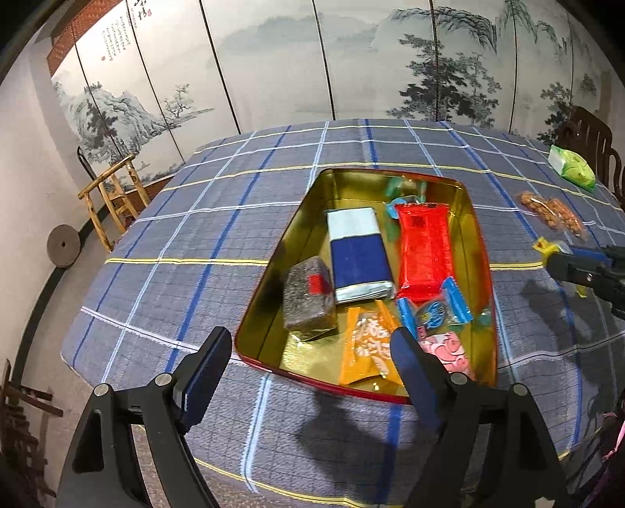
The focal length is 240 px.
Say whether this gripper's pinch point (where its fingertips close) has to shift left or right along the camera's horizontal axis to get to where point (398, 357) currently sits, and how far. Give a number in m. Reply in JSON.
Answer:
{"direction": "right", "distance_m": 0.041}

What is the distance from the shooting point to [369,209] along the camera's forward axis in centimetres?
26.6

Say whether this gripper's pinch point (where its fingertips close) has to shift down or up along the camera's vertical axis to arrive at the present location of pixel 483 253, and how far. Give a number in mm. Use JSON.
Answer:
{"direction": "up", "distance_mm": 45}

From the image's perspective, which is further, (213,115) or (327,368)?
(213,115)

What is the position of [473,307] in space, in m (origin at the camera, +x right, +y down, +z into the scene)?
(0.144, 0.037, 0.176)

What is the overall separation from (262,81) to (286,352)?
118.0 centimetres

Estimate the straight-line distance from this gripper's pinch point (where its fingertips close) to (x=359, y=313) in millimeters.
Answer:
69

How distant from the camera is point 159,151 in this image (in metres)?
1.234

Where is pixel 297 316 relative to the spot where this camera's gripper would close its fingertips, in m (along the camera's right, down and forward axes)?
(-0.010, 0.004, 0.051)

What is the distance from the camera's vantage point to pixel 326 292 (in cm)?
19.1

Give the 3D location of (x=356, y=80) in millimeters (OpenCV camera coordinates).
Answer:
(203, -829, 827)

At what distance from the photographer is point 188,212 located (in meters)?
0.375

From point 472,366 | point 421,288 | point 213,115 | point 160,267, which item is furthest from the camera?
point 213,115

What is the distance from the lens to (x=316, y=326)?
182mm

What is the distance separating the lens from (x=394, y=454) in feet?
0.413

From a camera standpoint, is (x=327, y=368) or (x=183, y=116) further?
(x=183, y=116)

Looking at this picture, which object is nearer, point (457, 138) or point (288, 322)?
point (288, 322)

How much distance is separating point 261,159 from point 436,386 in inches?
19.39

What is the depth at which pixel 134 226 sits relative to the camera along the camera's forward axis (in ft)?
1.314

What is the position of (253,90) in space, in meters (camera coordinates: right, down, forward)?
(-0.277, -0.850, 0.912)

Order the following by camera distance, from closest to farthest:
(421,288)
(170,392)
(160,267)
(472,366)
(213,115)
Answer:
(170,392) < (472,366) < (421,288) < (160,267) < (213,115)

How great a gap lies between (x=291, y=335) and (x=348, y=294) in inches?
2.40

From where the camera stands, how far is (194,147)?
3.969 ft

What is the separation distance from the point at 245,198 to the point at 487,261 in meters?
0.339

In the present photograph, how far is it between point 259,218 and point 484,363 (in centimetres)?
30.4

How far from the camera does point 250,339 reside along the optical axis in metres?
0.175

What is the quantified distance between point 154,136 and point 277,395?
1.668 m
